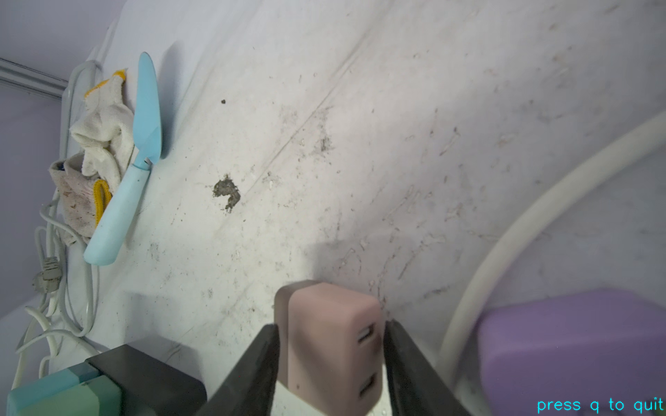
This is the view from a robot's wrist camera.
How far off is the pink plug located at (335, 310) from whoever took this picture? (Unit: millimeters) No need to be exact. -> Depth: 86 millimeters.
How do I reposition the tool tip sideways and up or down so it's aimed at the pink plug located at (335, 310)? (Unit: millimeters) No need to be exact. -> That's 3 millimeters right and 16 millimeters up.
